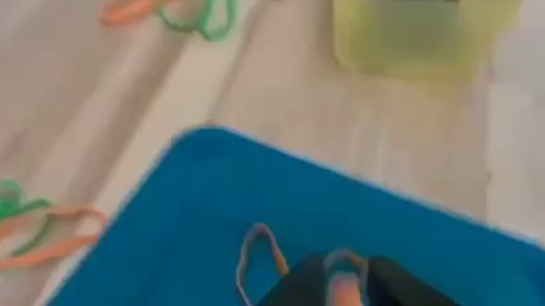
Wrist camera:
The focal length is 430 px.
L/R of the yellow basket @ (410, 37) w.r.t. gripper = Right.
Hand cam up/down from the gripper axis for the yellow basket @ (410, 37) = Up.
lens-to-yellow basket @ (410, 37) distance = 29.3 cm.
